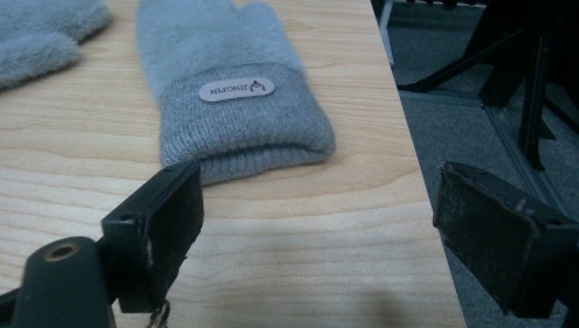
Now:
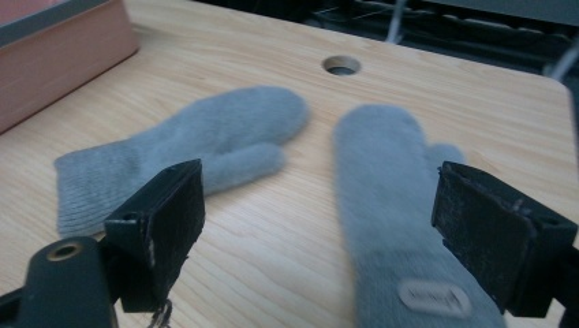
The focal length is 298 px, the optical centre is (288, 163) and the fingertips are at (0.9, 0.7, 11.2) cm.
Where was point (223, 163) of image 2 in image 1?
out of view
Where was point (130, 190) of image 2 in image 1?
out of view
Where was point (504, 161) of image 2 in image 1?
[317, 21]
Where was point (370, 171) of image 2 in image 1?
[166, 18]
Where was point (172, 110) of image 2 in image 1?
out of view
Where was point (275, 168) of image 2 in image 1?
[64, 59]
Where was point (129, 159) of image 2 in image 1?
out of view
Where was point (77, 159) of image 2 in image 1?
out of view
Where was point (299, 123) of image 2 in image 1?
[95, 17]
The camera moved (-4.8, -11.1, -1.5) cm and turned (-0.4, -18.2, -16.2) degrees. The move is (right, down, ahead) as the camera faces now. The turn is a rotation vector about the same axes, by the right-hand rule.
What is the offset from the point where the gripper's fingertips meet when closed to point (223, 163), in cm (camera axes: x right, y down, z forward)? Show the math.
In image 1: out of view, so can't triangulate
Depth by eye ≈ 24.6 cm
Right of the camera = (x - centre x) · depth / focal length = (223 - 288) · 24.6 / 298 = -5.4 cm
Down from the camera = (y - centre y) · depth / focal length = (163 - 163) · 24.6 / 298 = 0.0 cm
From the fingertips = (right, down, depth) - fingertips = (-5.4, 0.0, 24.6) - (0.9, 0.7, 11.2) = (-6.3, -0.7, 13.4) cm
Between the fingers? no
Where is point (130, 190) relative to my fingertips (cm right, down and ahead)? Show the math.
In image 1: out of view, so can't triangulate
Depth by eye ≈ 22.2 cm
Right of the camera = (x - centre x) · depth / focal length = (130 - 288) · 22.2 / 298 = -11.8 cm
Down from the camera = (y - centre y) · depth / focal length = (190 - 163) · 22.2 / 298 = 2.0 cm
From the fingertips = (right, down, depth) - fingertips = (-11.8, 2.0, 22.2) - (0.9, 0.7, 11.2) = (-12.7, 1.3, 11.0) cm
Between the fingers? no
